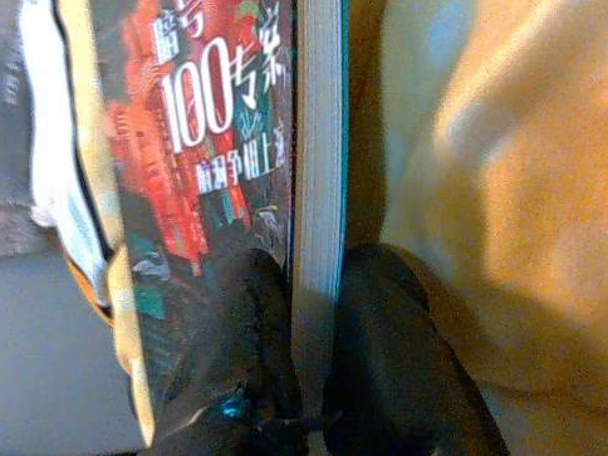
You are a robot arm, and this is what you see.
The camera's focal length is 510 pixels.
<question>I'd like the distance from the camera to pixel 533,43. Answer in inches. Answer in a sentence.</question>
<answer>Pixel 533,43 sits about 2.7 in away.</answer>
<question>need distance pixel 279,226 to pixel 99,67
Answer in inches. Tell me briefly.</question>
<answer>About 5.3 in apart.</answer>
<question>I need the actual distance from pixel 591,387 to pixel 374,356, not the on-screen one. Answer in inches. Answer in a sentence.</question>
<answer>I get 1.2 in.</answer>
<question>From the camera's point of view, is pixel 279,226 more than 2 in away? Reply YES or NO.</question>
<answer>YES</answer>
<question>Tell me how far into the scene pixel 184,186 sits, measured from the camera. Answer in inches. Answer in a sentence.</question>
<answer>It's about 5.5 in away.</answer>
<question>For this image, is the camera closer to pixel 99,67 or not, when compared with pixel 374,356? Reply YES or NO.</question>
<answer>NO</answer>
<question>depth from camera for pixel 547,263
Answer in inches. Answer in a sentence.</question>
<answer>Its depth is about 3.0 in.</answer>
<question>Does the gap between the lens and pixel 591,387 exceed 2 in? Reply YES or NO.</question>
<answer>YES</answer>
